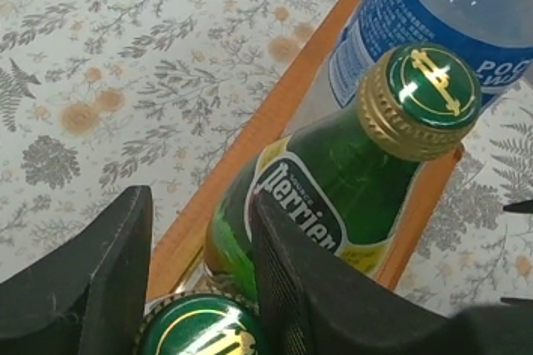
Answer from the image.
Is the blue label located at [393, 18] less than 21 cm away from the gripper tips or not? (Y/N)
Y

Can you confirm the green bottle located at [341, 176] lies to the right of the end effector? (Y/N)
Y

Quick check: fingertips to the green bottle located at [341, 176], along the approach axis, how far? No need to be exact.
0.02 m

